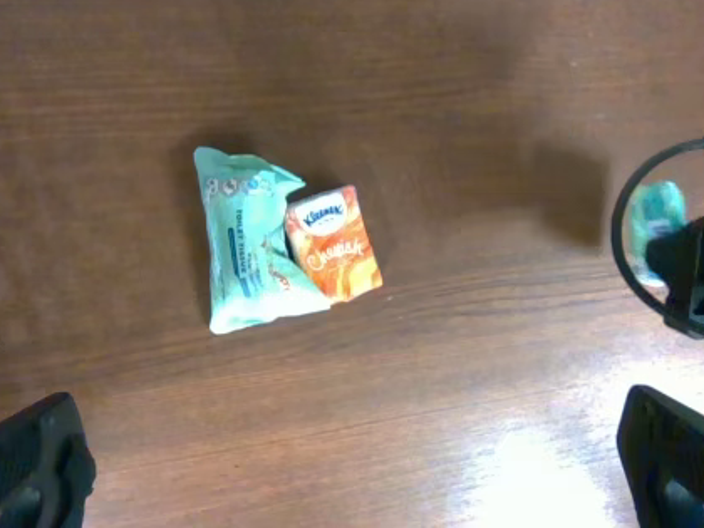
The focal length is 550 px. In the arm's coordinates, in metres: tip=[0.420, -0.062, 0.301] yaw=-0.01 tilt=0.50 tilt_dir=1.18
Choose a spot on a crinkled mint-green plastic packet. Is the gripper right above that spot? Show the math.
Crinkled mint-green plastic packet: at (262, 287)
Where the gripper would land: (272, 280)
Offset right in the picture: about -0.006 m
Offset up in the picture: about -0.005 m
Picture right, in the arm's axes = (cos(yaw), sin(yaw)) = (cos(-0.01), sin(-0.01)) = (1.000, -0.010)
Picture up, in the arm's axes = (-sin(yaw), cos(yaw)) = (0.010, 1.000)
Move = offset right * picture right + offset up * picture up = -0.006 * (1.000, -0.010) + (-0.005) * (0.010, 1.000) = (-0.006, -0.005) m
Target = tip + move = (0.420, -0.062) + (-0.006, -0.005) = (0.414, -0.067) m
Distance to move = sqrt((-0.006)^2 + (-0.005)^2) = 0.008 m
Lined up (within 0.02 m)? 0.008 < 0.02, so yes
